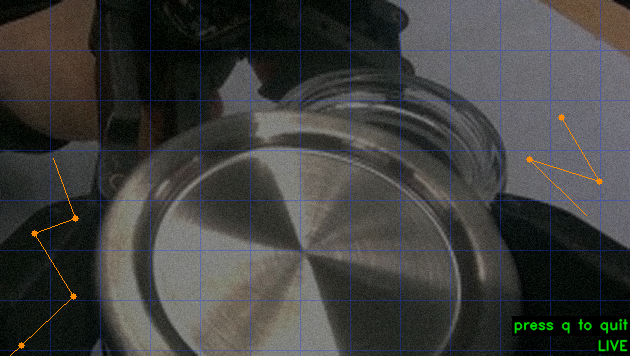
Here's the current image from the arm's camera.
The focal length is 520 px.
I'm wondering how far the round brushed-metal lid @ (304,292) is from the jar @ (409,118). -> roughly 10.1 cm
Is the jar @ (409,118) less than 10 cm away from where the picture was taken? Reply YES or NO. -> NO
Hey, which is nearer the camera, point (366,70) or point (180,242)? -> point (180,242)
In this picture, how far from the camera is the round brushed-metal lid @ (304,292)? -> roughly 7.8 cm
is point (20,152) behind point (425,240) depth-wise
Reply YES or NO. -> YES
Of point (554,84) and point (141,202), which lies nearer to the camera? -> point (141,202)
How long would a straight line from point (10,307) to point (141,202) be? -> roughly 2.9 cm
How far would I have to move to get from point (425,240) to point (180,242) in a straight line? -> roughly 4.0 cm
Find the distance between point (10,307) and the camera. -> roughly 5.7 cm
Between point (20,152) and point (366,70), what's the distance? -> roughly 16.2 cm
